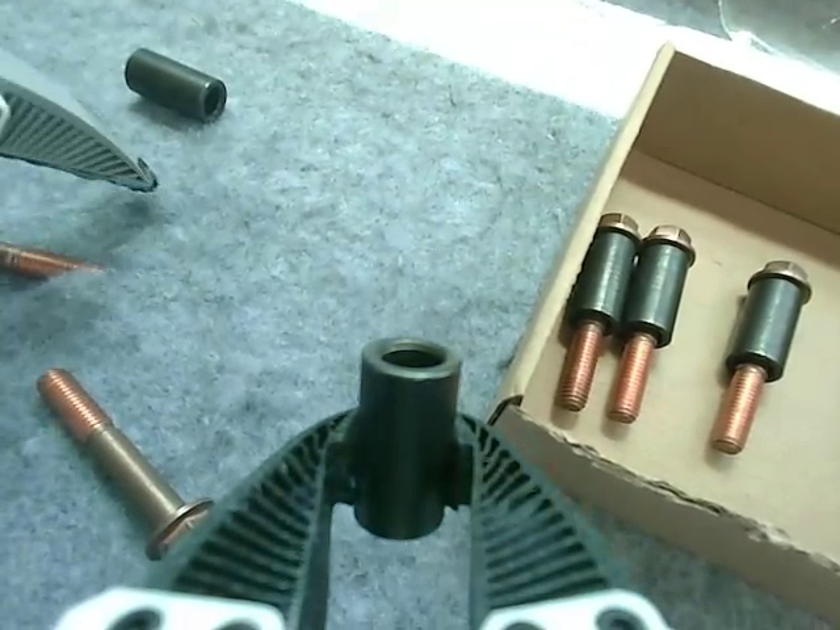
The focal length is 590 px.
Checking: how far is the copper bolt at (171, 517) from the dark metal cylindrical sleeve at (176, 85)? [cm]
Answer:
16.0
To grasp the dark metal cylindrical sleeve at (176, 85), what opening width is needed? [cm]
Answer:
1.8
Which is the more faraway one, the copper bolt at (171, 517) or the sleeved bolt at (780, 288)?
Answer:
sleeved bolt
